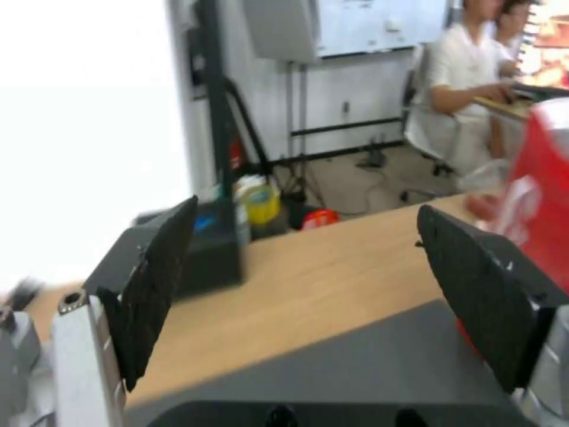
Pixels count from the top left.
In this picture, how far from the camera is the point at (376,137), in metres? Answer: About 3.236 metres.
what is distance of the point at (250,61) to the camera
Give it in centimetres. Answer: About 268.8 centimetres.
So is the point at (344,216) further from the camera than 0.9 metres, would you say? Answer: Yes.
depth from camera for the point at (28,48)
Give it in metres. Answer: About 0.454 metres.
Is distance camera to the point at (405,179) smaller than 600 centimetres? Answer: Yes.
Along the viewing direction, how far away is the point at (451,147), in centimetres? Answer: About 185.6 centimetres.
